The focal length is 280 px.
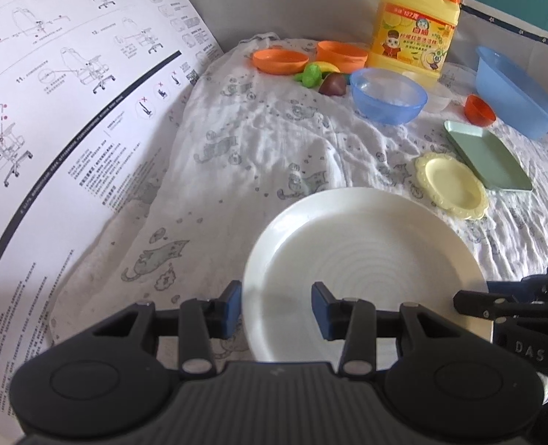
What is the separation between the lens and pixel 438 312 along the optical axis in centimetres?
16.1

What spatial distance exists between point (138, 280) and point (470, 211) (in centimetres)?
31.2

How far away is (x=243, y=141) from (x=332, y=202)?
13.3 centimetres

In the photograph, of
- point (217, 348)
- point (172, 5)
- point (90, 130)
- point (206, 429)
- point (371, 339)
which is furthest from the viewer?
point (172, 5)

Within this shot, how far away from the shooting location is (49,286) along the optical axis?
17.5cm

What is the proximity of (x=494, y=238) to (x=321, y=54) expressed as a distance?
0.383m

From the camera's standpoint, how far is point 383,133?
0.305m

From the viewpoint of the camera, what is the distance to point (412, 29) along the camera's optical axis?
1.113 feet

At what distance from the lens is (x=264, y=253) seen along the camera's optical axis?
177 mm

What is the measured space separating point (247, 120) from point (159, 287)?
0.216m

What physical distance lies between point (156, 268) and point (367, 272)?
156 millimetres

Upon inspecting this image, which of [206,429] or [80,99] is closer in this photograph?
[206,429]

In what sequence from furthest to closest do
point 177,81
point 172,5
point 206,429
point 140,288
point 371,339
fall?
1. point 172,5
2. point 177,81
3. point 140,288
4. point 371,339
5. point 206,429

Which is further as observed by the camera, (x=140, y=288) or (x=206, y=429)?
(x=140, y=288)

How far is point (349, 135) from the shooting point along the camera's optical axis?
0.973 ft

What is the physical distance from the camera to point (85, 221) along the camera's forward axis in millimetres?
217

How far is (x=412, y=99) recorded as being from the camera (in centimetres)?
31.2

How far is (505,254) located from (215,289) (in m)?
0.282

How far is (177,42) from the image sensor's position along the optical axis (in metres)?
0.388

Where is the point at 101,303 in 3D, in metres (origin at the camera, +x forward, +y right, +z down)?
(0.176, -0.135, 0.063)

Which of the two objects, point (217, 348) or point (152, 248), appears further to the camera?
point (152, 248)

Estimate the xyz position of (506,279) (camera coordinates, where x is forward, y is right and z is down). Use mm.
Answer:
(186, 221, 55)

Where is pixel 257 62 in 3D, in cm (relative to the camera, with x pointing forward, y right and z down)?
(37.8, -2.6, -25.2)
